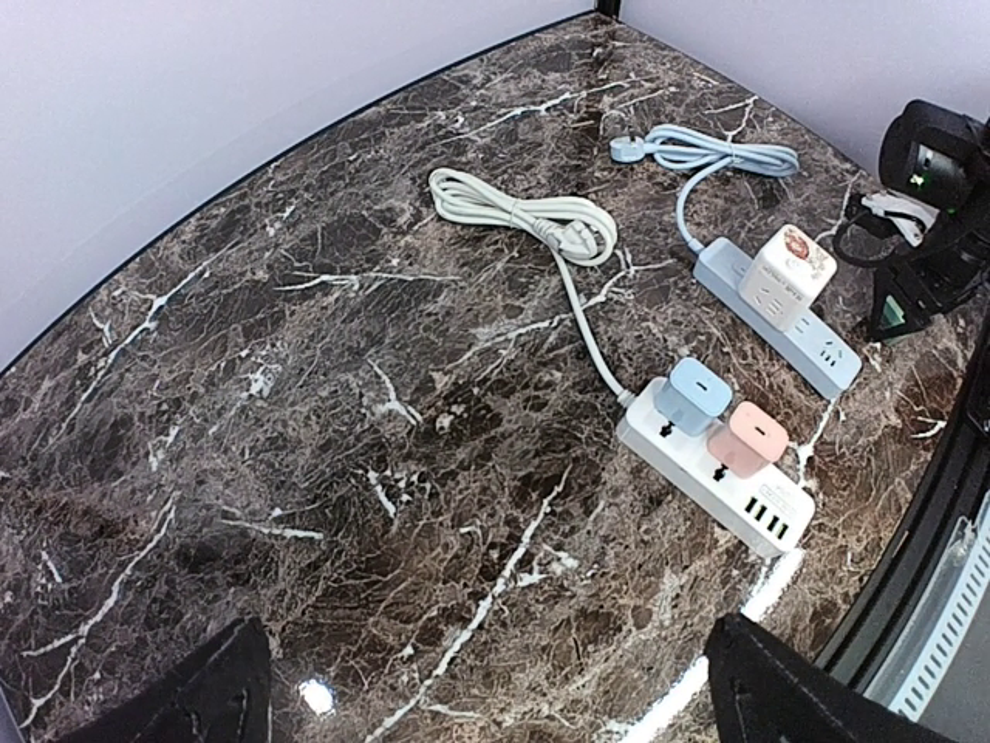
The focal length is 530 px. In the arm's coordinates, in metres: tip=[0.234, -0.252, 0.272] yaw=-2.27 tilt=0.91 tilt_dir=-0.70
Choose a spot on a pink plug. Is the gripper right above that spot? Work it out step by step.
Pink plug: pixel (747, 445)
Going straight down, the gripper lands at: (493, 641)
Gap right in the image ≈ 0.162 m
Gap up in the image ≈ 0.107 m
Image right, in the arm's axes = (cos(yaw), sin(yaw)) = (cos(-2.27), sin(-2.27)) = (-0.644, -0.765)
Image up, in the arm's axes = (-sin(yaw), cos(yaw)) = (0.765, -0.644)
Move = gap right * image right + gap up * image up = 0.162 * (-0.644, -0.765) + 0.107 * (0.765, -0.644) = (-0.022, -0.193) m
Target = tip + move = (0.234, -0.252) + (-0.022, -0.193) = (0.212, -0.445) m
Length of the move = sqrt((-0.022)^2 + (-0.193)^2) = 0.194 m
Lined up (within 0.02 m)? 0.194 >= 0.02, so no
